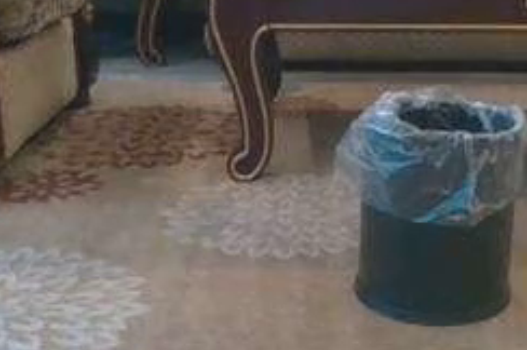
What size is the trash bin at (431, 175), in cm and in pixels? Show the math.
Actual span ≈ 34.7 cm
Edge pixels: (406, 321), (446, 91)
Span in pixels = √((446 - 406)² + (321 - 91)²) = 233 px
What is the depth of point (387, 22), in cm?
165.8
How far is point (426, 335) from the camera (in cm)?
112.3
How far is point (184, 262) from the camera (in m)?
1.352
